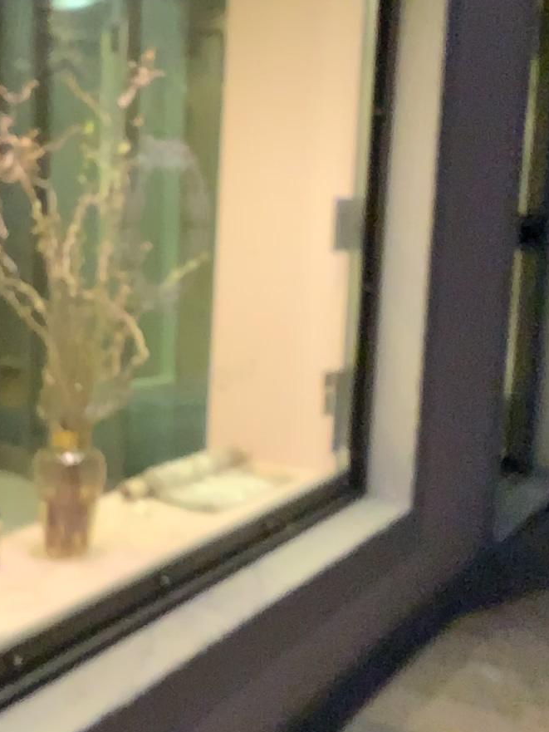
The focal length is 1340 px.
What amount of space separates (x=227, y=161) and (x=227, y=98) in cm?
18

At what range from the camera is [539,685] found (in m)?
3.47

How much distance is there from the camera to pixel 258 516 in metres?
3.25

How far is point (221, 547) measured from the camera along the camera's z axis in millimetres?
3040

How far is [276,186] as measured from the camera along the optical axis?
3.80 metres

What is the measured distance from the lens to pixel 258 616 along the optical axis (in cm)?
296

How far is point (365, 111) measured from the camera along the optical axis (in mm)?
3660

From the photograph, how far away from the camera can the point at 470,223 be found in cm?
404

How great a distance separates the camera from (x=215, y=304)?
12.8ft

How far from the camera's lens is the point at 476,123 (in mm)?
3990

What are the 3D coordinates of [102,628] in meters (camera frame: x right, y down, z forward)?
(-0.33, 0.50, 2.56)

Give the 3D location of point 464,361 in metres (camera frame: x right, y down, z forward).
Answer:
(0.59, -0.02, 4.16)

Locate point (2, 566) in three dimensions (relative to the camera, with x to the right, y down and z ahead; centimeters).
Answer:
(-56, 41, 273)
